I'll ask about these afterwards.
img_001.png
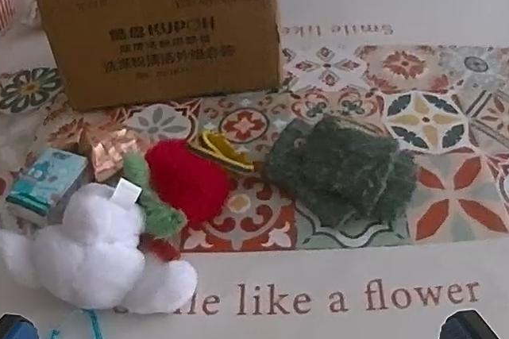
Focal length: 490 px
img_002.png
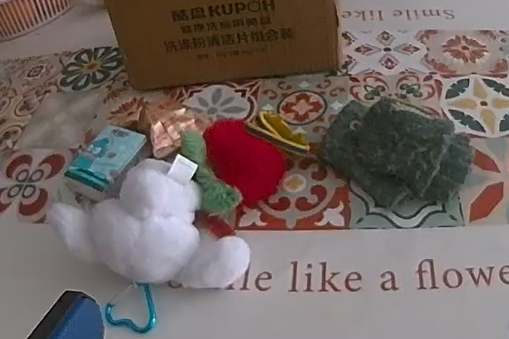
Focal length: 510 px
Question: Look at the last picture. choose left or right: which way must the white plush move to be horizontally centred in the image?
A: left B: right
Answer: B

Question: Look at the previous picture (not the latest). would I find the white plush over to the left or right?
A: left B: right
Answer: A

